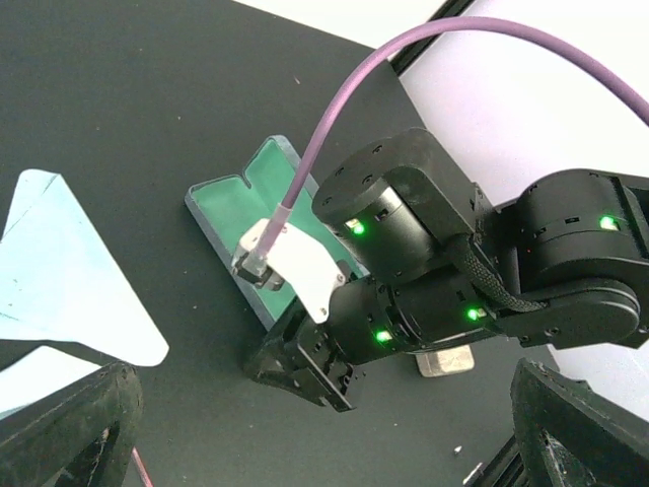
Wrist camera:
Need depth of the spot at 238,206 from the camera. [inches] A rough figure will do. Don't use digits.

sixteen inches

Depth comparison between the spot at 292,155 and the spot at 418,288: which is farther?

the spot at 292,155

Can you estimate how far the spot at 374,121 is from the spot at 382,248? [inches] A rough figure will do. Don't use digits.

twenty inches

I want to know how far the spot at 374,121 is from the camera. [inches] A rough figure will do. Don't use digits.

twenty-six inches

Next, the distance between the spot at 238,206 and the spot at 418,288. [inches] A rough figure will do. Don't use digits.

nine inches

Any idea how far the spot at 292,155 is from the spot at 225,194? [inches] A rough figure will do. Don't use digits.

three inches

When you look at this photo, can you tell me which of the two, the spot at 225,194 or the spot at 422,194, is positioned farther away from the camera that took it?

the spot at 225,194

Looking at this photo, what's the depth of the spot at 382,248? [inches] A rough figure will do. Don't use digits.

eight inches

